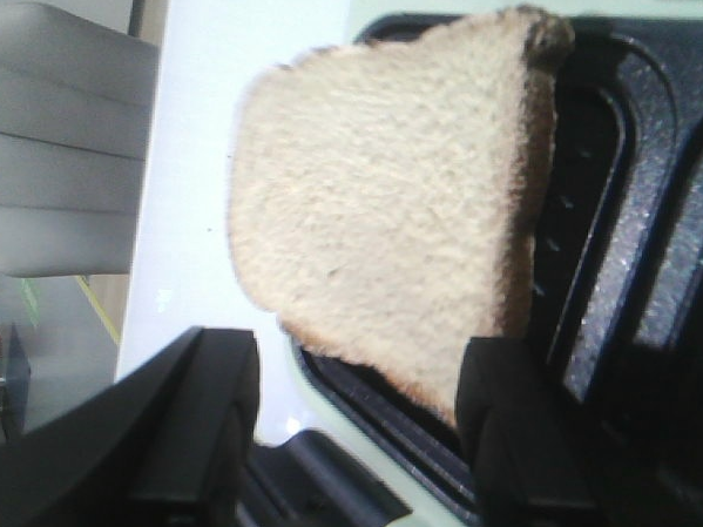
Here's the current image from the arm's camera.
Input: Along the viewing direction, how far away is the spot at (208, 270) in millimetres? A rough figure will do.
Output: 436 millimeters.
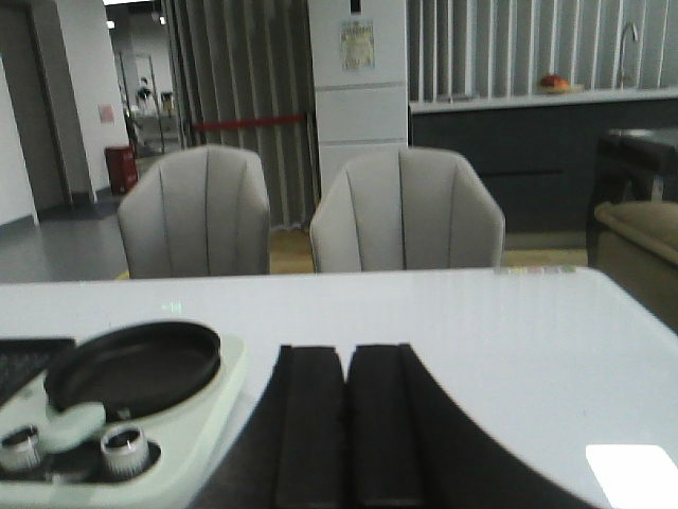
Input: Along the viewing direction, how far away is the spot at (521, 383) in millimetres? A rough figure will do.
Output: 585 millimeters.
